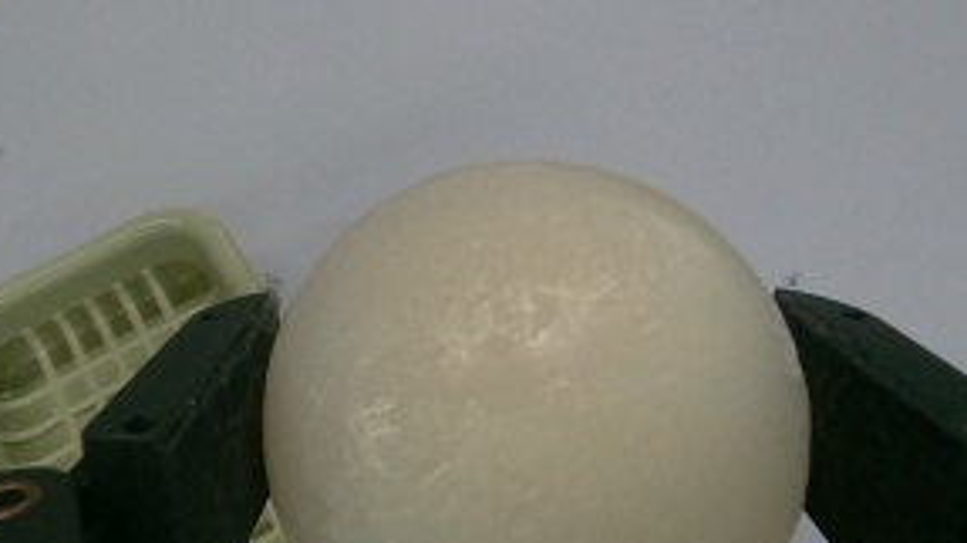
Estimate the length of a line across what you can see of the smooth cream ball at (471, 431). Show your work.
Physical size ≈ 5.9 cm
Opposite edges: (267, 431), (806, 431)
Size in pixels = 806 − 267 = 539 px
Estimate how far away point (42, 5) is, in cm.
29.6
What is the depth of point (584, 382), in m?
0.073
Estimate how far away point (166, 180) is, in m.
0.251
